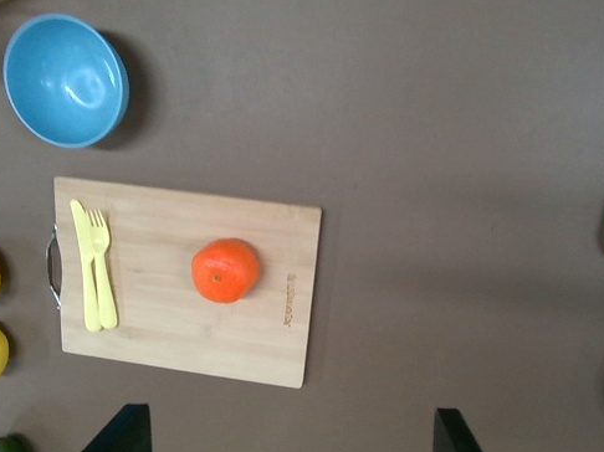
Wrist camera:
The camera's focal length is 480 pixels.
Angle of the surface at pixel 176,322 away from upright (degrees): 89
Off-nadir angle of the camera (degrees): 14
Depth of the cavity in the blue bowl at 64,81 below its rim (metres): 0.04
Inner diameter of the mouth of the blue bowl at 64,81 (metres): 0.12
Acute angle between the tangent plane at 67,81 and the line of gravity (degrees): 72
